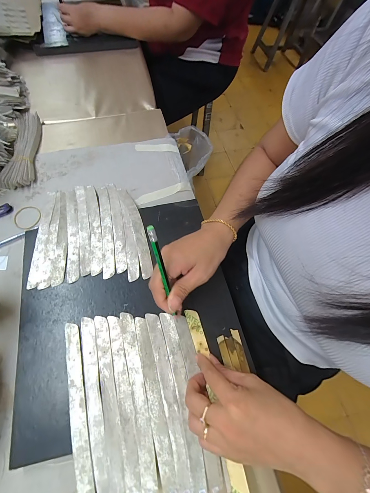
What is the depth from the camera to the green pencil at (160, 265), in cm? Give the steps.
Opposite edges: (149, 225), (168, 295)
True size across the line of sight ≈ 8.3 cm
Apparent size = √((168 − 149)² + (295 − 225)²) = 73 px
Focal length ≈ 230 px
Distance = focal length × true size ÷ apparent size = 230 × 8.3 ÷ 73 = 26.2 cm
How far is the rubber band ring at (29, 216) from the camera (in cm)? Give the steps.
Opposite edges: (13, 218), (41, 218)
True size across the line of sight ≈ 5.1 cm
Apparent size = 41 − 13 = 28 px
Distance = focal length × true size ÷ apparent size = 230 × 5.1 ÷ 28 = 41.9 cm
